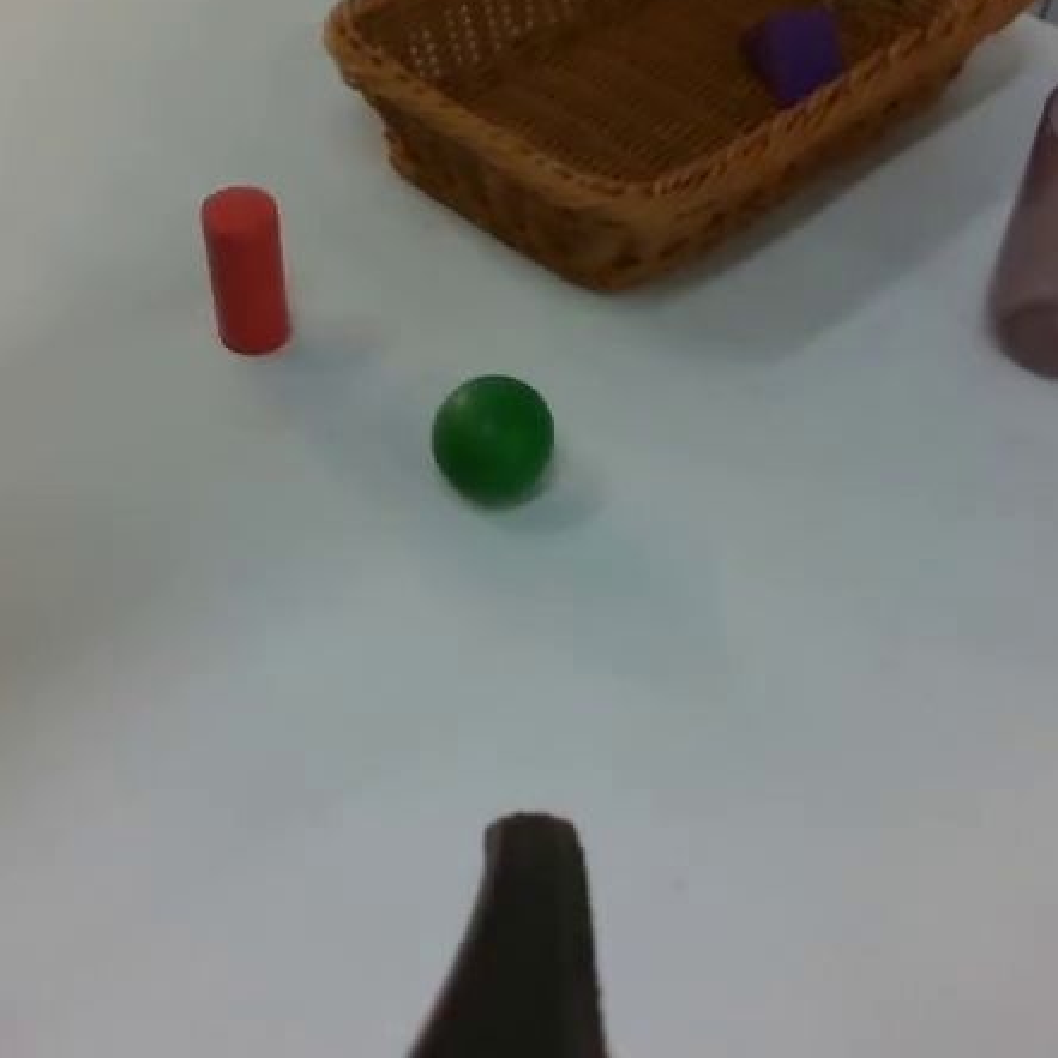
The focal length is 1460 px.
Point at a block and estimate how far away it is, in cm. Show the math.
Pixel: (795, 56)
Opposite edges: (761, 76), (837, 26)
Span in pixels = sqrt((837 - 761)**2 + (76 - 26)**2) = 91 px
Physical span ~ 4.0 cm
Distance from the camera = focal length * physical span / span in pixels = 1460 * 4.0 / 91 = 64.2 cm
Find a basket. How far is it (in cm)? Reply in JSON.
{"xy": [560, 85], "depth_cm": 69.9}
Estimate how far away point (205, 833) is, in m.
0.440
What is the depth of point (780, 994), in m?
0.406
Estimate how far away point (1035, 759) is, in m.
0.456
